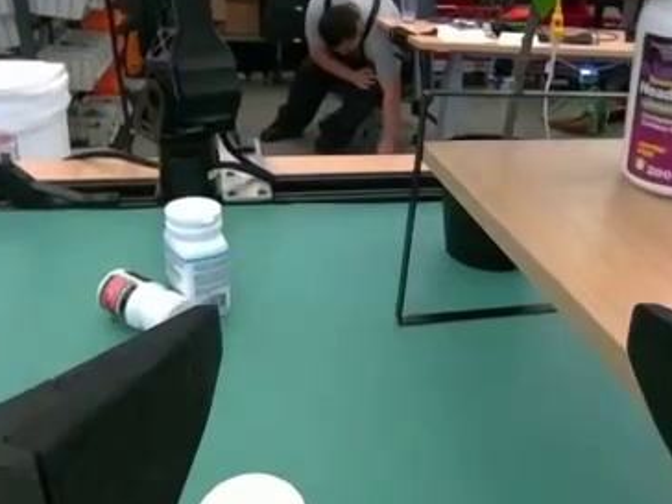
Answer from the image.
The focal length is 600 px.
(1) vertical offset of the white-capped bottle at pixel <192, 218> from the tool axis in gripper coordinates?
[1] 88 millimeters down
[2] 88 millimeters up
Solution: 1
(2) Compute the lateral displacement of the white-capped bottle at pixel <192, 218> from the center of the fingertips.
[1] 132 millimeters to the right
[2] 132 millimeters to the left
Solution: 2
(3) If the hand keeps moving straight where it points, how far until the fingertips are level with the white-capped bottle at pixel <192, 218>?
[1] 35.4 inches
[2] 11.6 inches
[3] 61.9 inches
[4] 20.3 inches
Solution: 2
